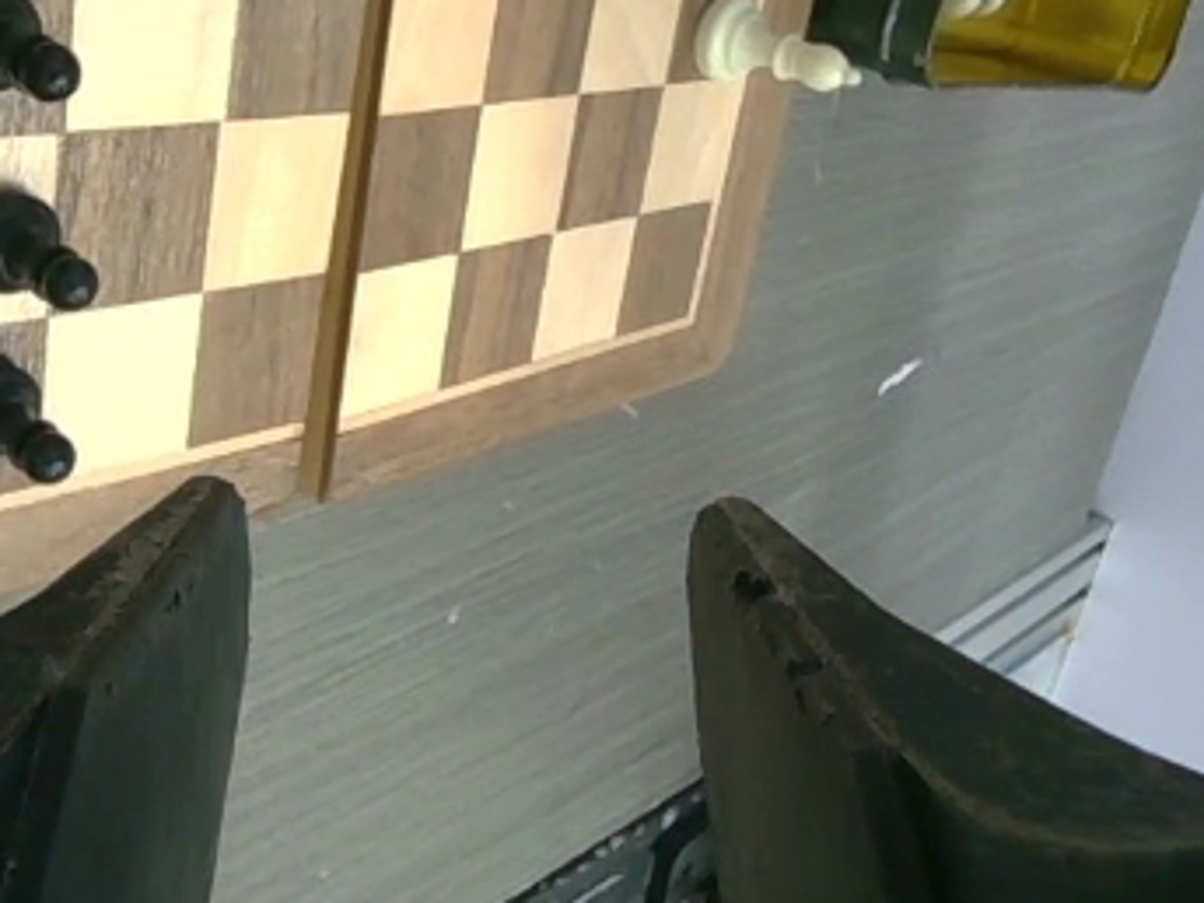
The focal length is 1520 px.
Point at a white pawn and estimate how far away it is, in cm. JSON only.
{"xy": [740, 40], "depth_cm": 33.9}
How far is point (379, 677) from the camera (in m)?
0.392
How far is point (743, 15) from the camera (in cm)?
34.0
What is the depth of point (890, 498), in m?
0.596
